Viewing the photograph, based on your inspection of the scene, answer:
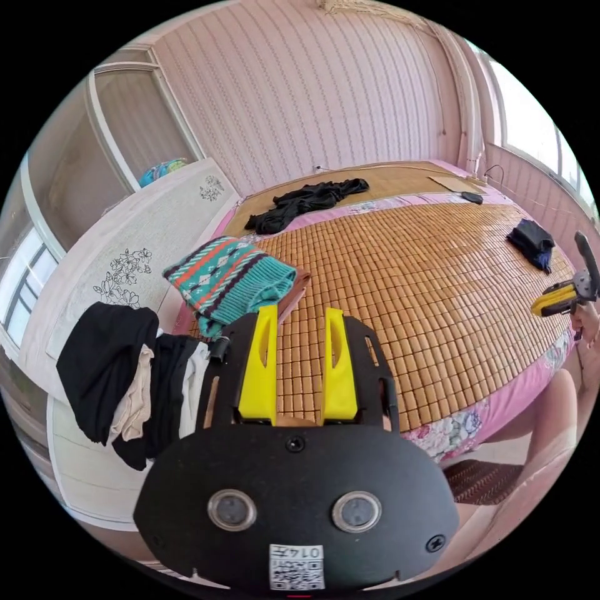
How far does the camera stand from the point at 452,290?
0.451 meters

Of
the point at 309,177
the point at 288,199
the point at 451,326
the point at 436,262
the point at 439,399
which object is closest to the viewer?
the point at 439,399

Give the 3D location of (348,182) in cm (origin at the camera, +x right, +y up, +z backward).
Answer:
(34.1, 90.3, -107.8)

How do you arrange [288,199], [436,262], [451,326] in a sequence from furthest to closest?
[288,199] → [436,262] → [451,326]

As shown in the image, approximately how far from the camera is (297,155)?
1477mm

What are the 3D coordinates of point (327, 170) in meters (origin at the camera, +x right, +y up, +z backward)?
(0.276, 1.466, -1.578)

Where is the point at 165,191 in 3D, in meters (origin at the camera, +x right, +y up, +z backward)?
(-0.917, 0.765, -0.814)

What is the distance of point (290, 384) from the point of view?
1.475 feet

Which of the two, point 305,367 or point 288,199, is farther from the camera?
point 288,199

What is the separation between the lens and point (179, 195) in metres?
0.927

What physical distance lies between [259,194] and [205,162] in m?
0.694

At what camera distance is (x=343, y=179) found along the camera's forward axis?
129.6cm

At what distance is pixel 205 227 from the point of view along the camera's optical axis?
3.744 ft

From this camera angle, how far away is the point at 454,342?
0.366 meters

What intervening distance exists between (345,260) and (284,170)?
5.407 feet

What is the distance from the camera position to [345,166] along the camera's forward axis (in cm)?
156.4

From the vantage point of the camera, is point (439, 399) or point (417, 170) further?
point (417, 170)

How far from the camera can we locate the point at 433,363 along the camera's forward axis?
358mm

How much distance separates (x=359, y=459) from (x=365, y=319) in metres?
0.486

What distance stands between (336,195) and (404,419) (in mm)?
1204

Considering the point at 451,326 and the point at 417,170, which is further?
the point at 417,170

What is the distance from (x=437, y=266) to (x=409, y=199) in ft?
2.059

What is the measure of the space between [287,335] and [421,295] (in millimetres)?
445
